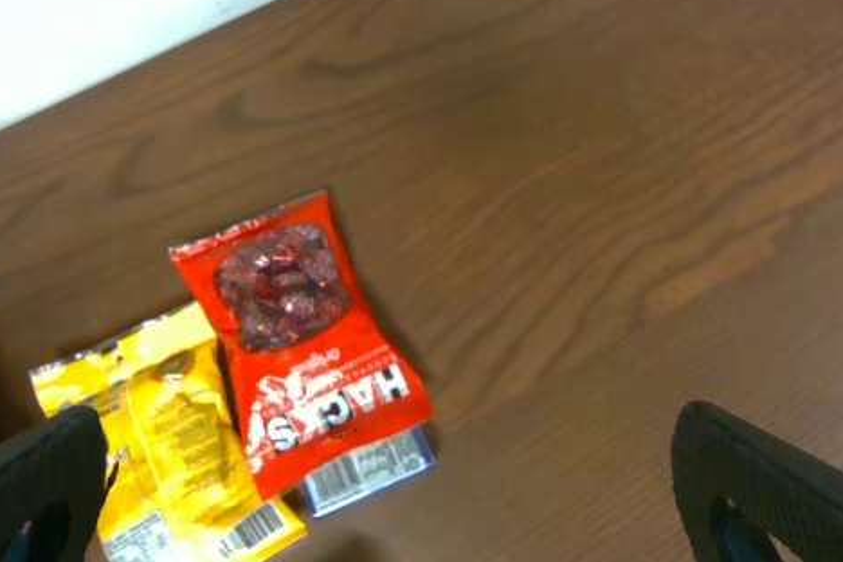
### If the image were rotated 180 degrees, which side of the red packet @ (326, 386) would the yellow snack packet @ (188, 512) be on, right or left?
Right.

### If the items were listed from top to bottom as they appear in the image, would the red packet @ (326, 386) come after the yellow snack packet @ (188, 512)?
No.

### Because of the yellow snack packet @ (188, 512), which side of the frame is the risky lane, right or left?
Left.

